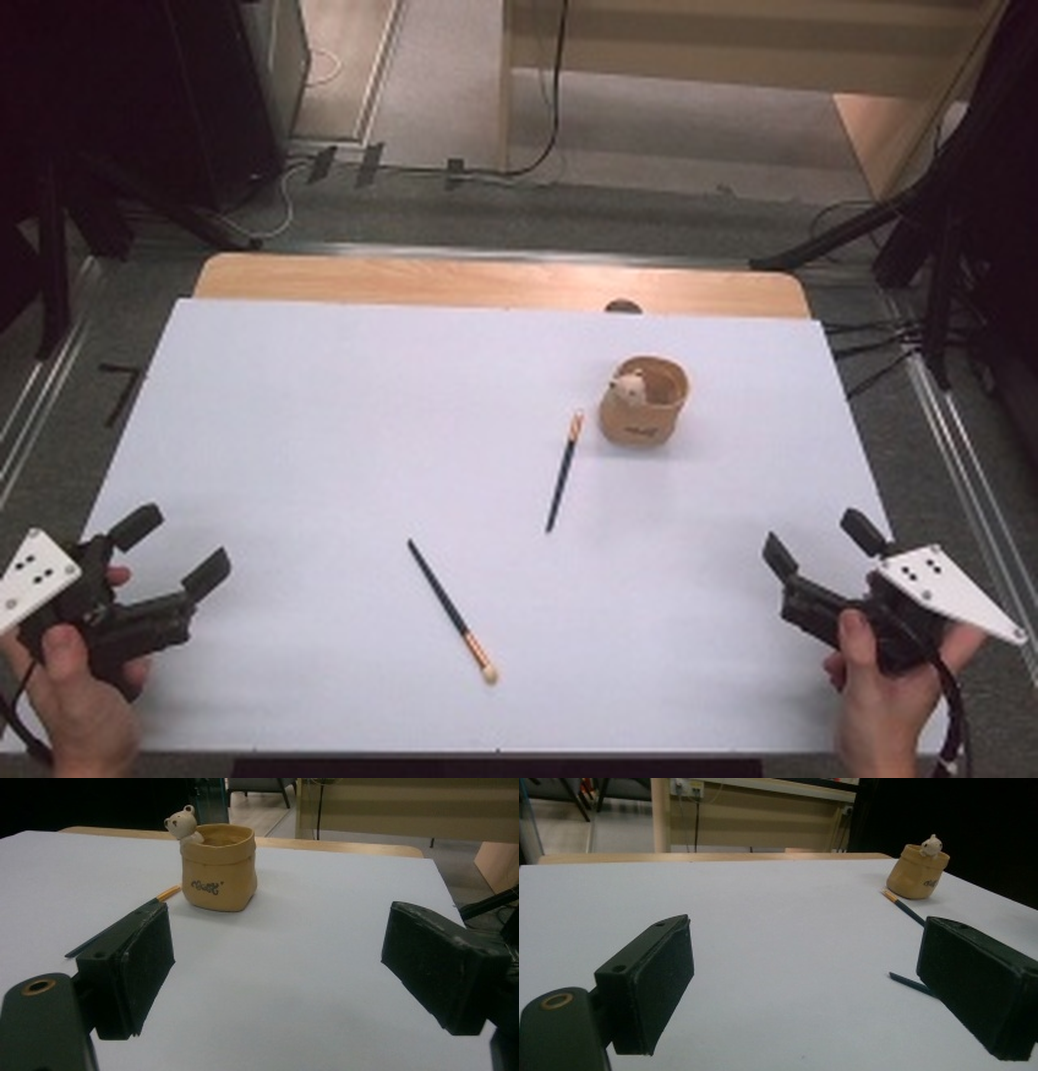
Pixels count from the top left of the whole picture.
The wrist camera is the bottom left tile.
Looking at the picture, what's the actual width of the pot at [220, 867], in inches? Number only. 3.0
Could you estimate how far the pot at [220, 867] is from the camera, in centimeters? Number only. 26.3
